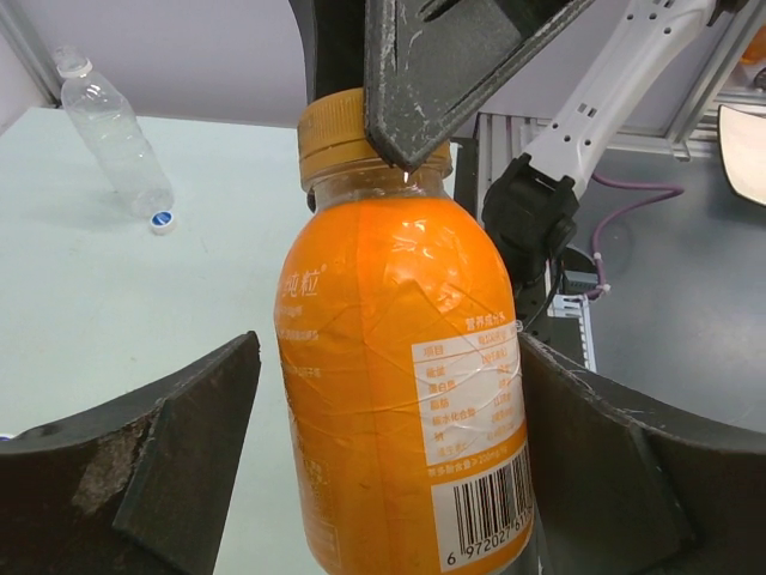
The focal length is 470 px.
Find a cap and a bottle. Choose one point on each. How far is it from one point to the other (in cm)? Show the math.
Cap: pixel (330, 126), depth ≈ 10.7 cm
Bottle: pixel (395, 316), depth ≈ 9.5 cm
Gap across the image ≈ 4.5 cm
Depth gap = 10.7 − 9.5 = 1.2 cm
Total distance = √(gap across the image² + depth gap²) = √(4.5² + 1.2²) = 4.7 cm
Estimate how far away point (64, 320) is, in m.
0.52
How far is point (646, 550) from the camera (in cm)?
7.4
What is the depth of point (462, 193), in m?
0.65
